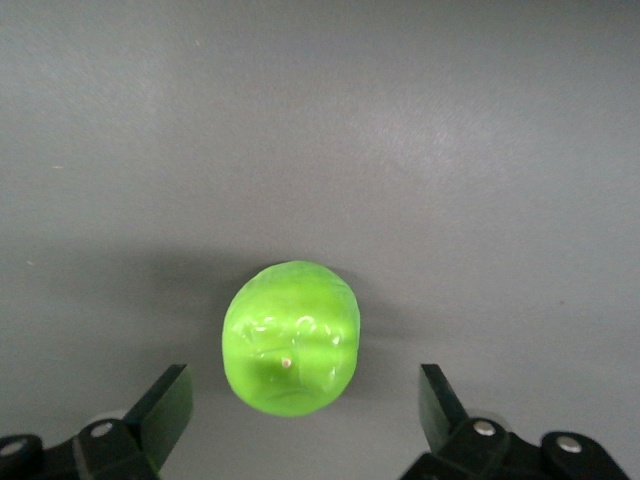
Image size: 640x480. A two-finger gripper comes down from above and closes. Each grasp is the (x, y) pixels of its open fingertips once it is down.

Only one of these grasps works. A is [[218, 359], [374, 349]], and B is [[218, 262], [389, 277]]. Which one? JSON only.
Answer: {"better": "A", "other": "slips"}

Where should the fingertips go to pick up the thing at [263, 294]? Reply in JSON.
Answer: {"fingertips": [[207, 314], [376, 347]]}

